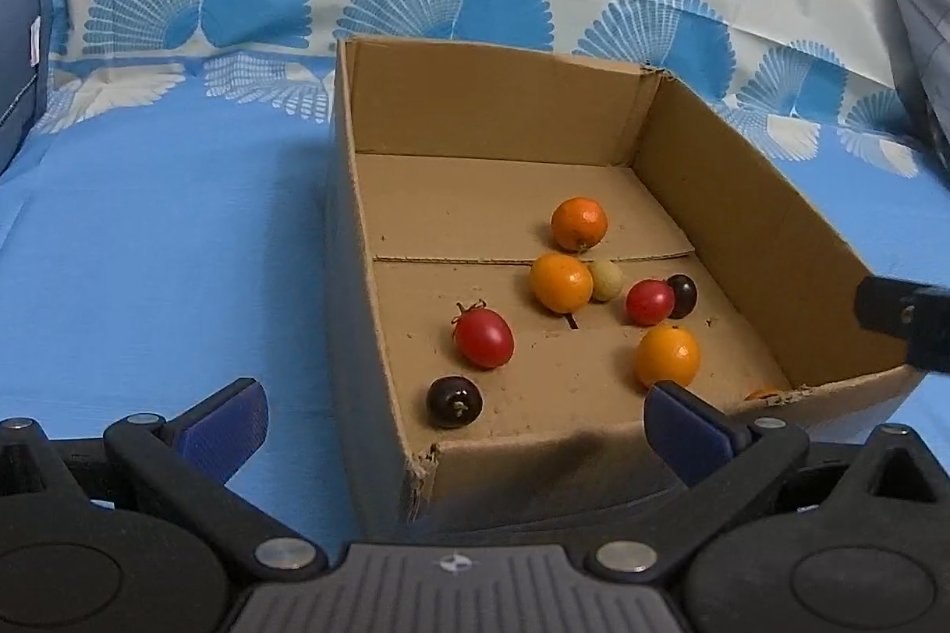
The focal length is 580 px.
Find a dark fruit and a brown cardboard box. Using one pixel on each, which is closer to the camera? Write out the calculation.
Dark fruit: pixel (456, 404), depth ≈ 27.6 cm
Brown cardboard box: pixel (460, 144), depth ≈ 48.9 cm
Compare the depths: 27.6 < 48.9
Answer: dark fruit
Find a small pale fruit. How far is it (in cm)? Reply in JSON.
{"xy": [607, 277], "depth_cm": 37.3}
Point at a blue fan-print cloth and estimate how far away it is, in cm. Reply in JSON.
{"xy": [144, 260], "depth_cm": 37.6}
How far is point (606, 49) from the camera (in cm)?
72.6
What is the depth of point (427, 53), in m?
0.430
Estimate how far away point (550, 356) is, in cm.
33.9
